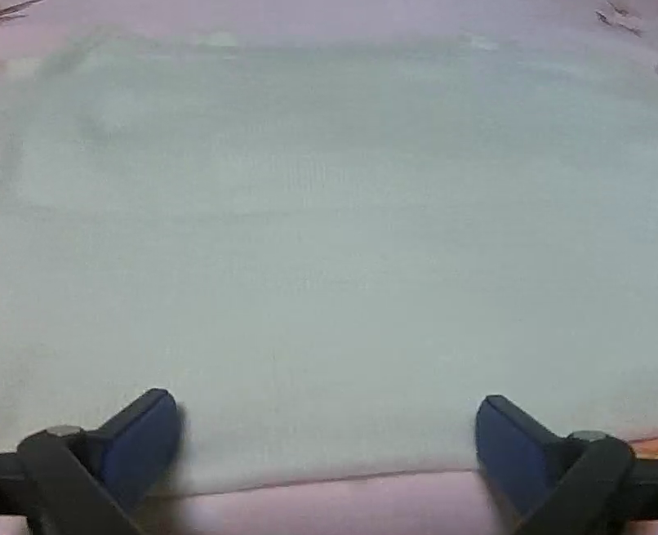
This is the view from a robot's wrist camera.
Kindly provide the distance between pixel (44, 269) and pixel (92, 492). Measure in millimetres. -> 130 millimeters.
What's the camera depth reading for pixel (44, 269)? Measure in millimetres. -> 190 millimeters.
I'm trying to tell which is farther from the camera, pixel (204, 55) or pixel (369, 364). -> Pixel (204, 55).
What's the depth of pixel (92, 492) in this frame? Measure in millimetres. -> 81 millimeters.
